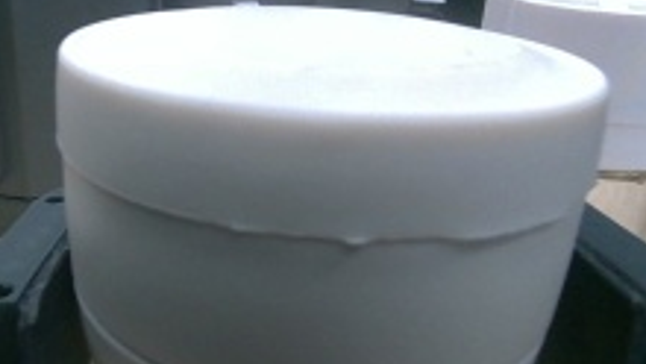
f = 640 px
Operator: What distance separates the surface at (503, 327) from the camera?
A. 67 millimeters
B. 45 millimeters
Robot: A
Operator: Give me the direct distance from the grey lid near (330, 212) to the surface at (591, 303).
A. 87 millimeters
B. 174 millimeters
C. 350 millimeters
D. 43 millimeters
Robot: D
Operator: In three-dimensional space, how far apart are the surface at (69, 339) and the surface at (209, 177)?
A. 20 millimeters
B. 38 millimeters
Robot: B
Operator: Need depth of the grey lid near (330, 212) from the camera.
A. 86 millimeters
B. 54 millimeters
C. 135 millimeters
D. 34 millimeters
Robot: B
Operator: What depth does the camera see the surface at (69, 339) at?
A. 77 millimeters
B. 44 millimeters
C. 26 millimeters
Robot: A
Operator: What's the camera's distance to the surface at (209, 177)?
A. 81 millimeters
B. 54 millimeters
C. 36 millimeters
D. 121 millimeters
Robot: B
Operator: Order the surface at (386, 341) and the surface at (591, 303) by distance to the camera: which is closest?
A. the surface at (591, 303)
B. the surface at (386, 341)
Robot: B
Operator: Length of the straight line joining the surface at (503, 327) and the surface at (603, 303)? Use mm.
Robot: 19 millimeters
